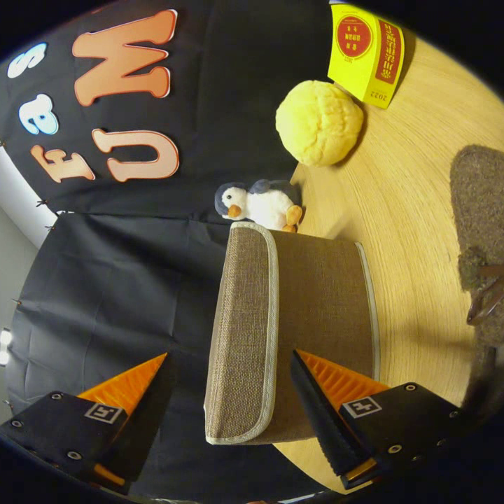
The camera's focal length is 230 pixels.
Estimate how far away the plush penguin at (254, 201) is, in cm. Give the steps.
Actual size ≈ 20.0 cm
Edge pixels: (214, 197), (300, 207)
Apparent size = √((300 − 214)² + (207 − 197)²) = 87 px
Depth = focal length × actual size / apparent size = 230 × 20.0 / 87 = 52.9 cm
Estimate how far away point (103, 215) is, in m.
1.08
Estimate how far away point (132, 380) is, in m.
0.10
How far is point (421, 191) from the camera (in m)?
0.16
